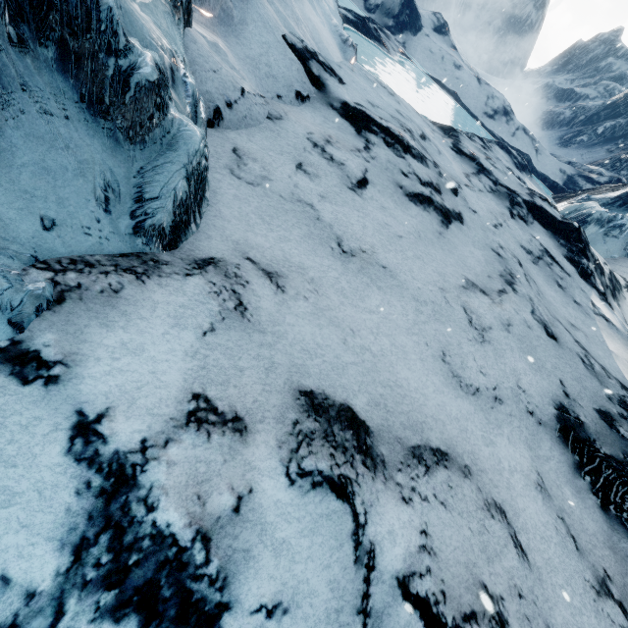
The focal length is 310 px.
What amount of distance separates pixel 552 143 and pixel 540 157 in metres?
22.8

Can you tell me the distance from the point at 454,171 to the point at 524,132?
37.7 m

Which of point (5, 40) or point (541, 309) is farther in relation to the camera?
point (541, 309)

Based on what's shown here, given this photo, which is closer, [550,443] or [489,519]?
[489,519]

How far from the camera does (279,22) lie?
8.12 metres

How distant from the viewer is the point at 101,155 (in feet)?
9.48

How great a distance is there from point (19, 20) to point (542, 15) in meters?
115

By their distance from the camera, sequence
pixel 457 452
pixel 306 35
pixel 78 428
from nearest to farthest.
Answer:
pixel 78 428, pixel 457 452, pixel 306 35

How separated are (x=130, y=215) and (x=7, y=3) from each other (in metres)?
1.56

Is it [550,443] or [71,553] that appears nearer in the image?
[71,553]

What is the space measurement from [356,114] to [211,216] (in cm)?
666

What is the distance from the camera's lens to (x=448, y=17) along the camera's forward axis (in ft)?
225

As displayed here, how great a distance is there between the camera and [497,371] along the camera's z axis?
5562 mm

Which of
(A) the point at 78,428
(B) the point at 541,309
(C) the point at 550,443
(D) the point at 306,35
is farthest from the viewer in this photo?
(D) the point at 306,35

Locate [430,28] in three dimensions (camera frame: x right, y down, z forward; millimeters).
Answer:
(14072, -34497, 38000)

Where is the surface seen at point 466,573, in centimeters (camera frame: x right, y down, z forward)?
(142, 241, 291)

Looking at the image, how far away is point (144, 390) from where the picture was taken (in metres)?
2.37

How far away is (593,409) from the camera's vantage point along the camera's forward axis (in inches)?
249

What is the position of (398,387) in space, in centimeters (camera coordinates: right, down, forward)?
(112, 96, 412)

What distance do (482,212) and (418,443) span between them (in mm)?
9932

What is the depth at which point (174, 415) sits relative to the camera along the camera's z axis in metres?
2.37

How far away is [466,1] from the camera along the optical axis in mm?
70625

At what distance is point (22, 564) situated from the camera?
5.49 feet
